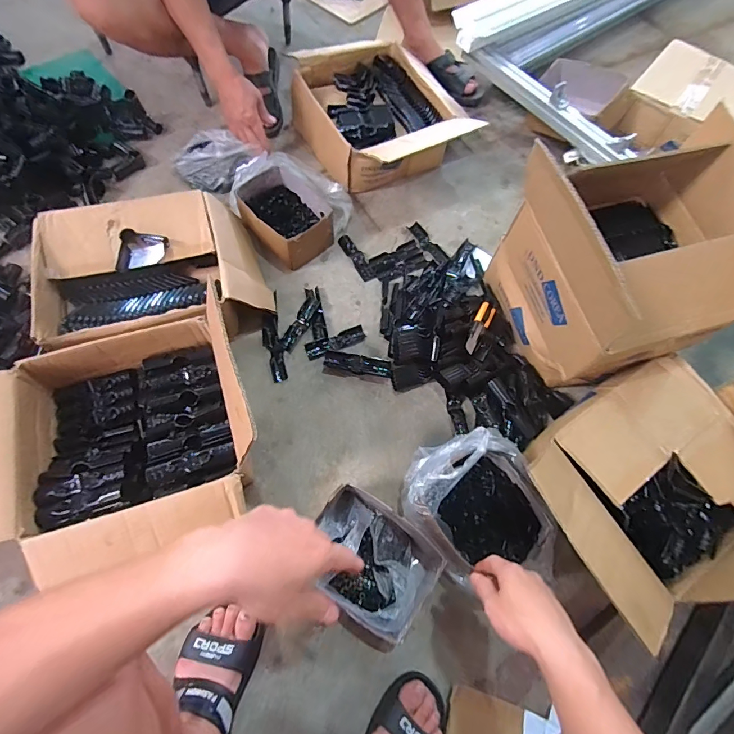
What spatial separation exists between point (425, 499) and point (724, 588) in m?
0.40

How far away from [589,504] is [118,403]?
31.97 inches

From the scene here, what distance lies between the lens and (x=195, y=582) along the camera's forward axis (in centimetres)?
28.5

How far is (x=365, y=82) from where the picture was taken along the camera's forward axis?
1.09 metres

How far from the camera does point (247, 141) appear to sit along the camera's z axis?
99.2cm

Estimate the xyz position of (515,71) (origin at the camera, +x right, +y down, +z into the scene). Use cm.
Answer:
(37.7, -75.3, 106.3)

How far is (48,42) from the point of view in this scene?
1228 mm

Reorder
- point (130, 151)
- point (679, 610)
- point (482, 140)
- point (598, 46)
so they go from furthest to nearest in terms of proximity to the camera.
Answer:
point (598, 46) > point (482, 140) > point (130, 151) > point (679, 610)

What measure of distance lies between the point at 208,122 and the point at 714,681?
5.327 feet

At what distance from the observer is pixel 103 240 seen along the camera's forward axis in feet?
2.67

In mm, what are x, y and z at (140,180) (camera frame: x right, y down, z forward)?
(-569, -469, 1048)

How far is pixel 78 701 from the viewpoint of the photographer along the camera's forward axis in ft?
0.87

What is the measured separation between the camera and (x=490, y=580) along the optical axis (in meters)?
0.50

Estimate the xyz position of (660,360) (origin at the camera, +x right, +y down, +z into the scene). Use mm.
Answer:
(538, -12, 765)

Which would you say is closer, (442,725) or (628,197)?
(442,725)

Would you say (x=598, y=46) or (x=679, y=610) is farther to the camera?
(x=598, y=46)

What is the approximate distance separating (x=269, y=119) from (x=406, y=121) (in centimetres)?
33.5

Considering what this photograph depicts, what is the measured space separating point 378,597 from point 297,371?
1.428ft

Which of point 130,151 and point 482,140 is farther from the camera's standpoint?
point 482,140

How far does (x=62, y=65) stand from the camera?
3.943 ft

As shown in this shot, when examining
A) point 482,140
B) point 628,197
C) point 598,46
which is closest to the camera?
point 628,197

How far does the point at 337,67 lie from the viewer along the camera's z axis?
1.08 metres

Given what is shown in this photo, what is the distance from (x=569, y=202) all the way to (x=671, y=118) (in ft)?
2.59
